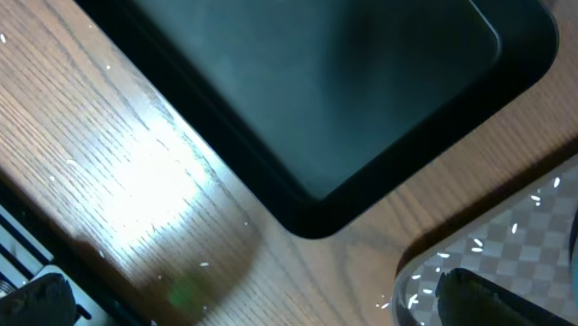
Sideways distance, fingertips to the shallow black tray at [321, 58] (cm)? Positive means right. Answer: 4.6
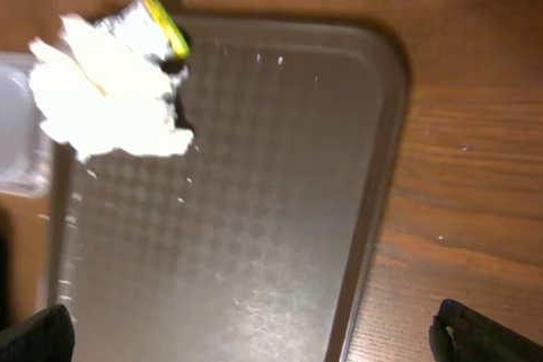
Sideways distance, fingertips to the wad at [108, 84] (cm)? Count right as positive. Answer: -11.5
